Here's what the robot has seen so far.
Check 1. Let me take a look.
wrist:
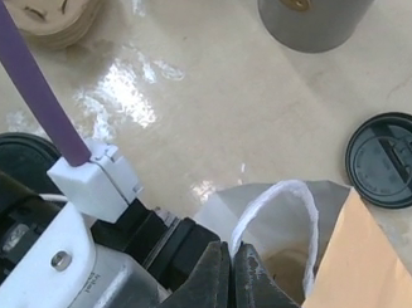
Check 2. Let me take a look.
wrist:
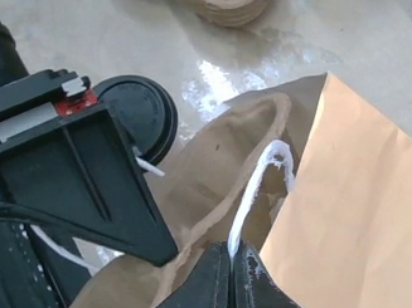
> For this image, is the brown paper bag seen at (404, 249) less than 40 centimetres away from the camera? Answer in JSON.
{"result": true}
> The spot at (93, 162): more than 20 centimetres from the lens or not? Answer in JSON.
{"result": true}
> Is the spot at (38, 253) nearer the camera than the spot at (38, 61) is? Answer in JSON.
{"result": true}
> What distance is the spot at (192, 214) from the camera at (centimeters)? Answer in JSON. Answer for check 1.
{"result_cm": 46.4}
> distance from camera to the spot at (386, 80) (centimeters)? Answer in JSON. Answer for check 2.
{"result_cm": 51.4}
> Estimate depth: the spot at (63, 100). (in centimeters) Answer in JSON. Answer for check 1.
{"result_cm": 48.3}
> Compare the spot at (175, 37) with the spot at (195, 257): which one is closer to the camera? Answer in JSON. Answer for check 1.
{"result": "spot at (195, 257)"}
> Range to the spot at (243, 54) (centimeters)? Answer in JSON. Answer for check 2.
{"result_cm": 55.2}
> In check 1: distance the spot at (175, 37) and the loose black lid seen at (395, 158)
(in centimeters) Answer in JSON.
{"result_cm": 24.4}
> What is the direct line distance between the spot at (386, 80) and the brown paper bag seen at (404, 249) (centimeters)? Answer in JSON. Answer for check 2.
{"result_cm": 32.0}
